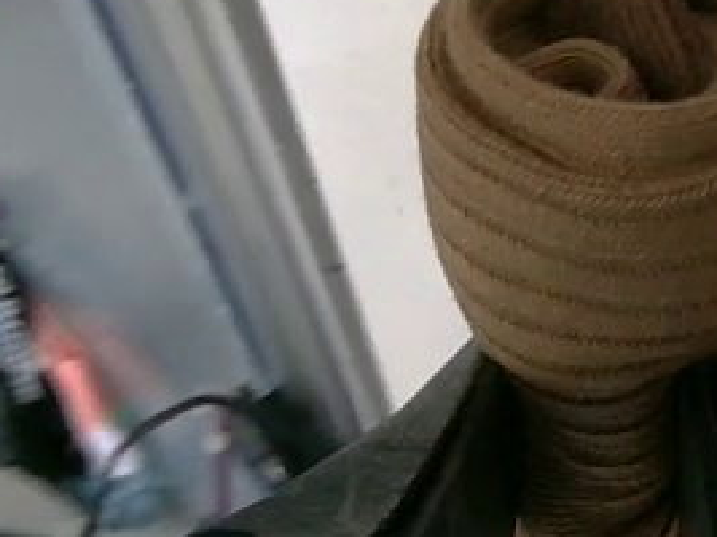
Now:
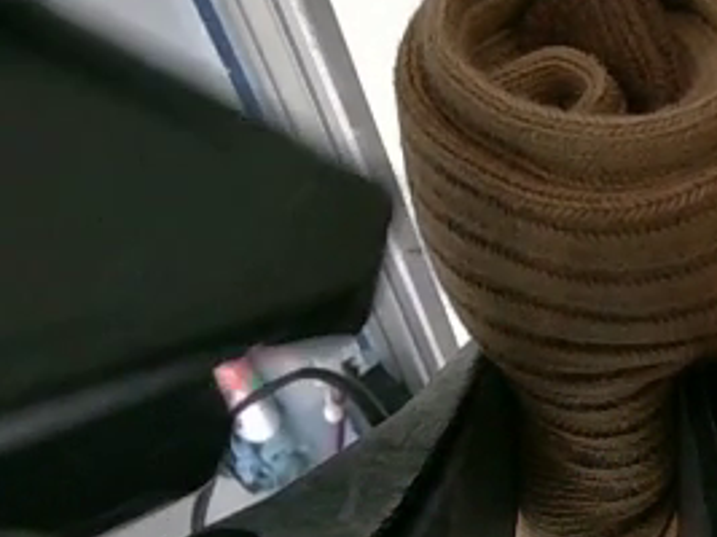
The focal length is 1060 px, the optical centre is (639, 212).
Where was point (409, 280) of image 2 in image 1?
[327, 298]
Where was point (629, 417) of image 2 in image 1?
[632, 413]
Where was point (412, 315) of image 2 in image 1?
[326, 335]
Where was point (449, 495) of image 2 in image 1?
on the gripper
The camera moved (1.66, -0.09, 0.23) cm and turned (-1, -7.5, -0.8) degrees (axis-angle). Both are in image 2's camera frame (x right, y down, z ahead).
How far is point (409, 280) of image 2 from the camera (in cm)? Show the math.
In image 1: (327, 298)
Lens distortion: small
Corrected for the turn = (327, 298) rotated by (1, 7.5, 0.8) degrees = (472, 274)
Disparity in x = 472 - 409 = 63 px
Pixels from centre = 472 - 639 = -167 px
Depth = (focal length * move right - pixels from centre * move ahead) / disparity = (1060 * 1.66 - (-167) * 0.23) / 63 = (1759.6 - (-38.41)) / 63 = 1798.01 / 63 = 28.5 cm
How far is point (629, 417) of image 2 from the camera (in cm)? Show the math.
In image 1: (632, 413)
Lens distortion: small
Corrected for the turn = (632, 413) rotated by (1, 7.5, 0.8) degrees = (769, 396)
Disparity in x = 769 - 629 = 140 px
Pixels from centre = 769 - 639 = 130 px
Depth = (focal length * move right - pixels from centre * move ahead) / disparity = (1060 * 1.66 - 130 * 0.23) / 140 = (1759.6 - 29.9) / 140 = 1729.7 / 140 = 12.4 cm
